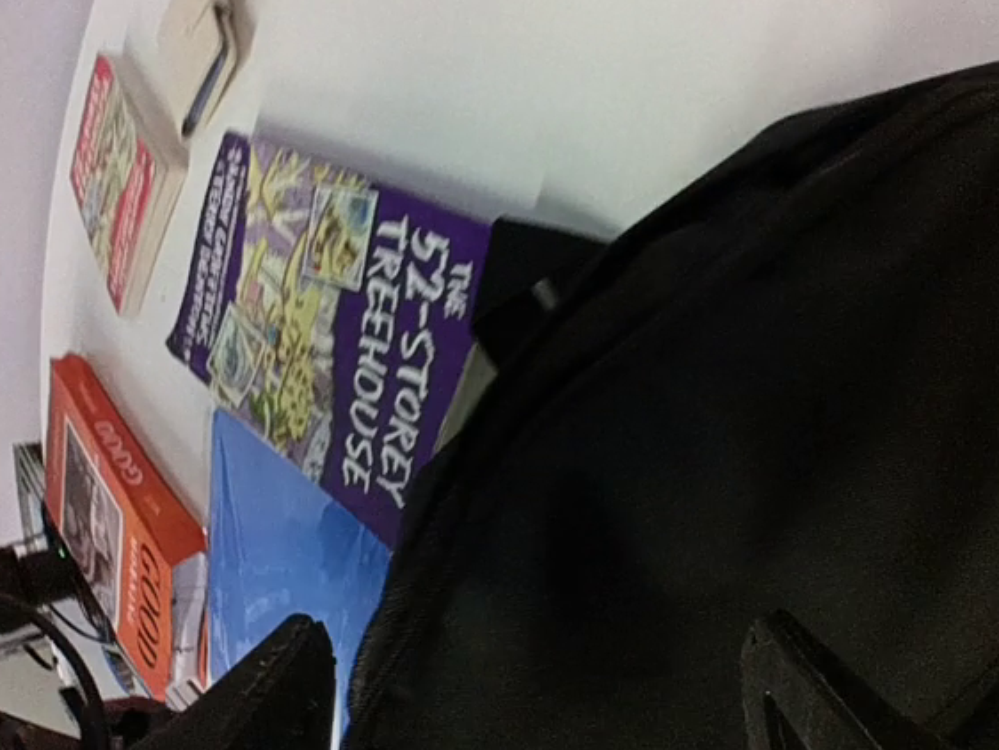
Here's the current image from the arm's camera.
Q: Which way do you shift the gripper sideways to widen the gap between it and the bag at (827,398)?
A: left
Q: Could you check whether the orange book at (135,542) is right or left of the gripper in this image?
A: left
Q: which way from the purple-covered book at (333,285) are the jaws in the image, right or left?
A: right
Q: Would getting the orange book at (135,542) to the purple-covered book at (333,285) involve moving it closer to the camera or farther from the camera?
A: closer
